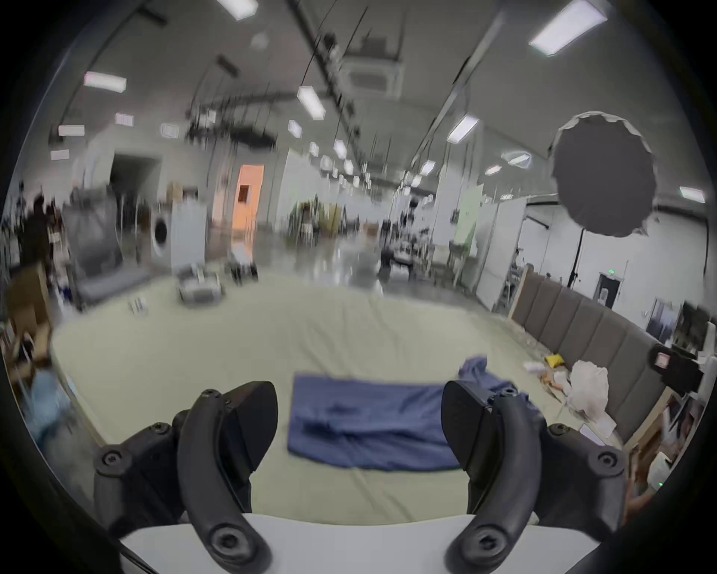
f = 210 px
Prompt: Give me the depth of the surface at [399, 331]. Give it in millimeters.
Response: about 805 millimeters

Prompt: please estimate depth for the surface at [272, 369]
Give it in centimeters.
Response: about 47.1 centimeters

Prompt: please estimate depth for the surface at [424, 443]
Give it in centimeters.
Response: about 33.7 centimeters

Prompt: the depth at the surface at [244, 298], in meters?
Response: about 0.798 meters

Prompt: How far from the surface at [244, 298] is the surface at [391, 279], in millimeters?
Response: about 3028 millimeters

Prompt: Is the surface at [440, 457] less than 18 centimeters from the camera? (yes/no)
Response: no

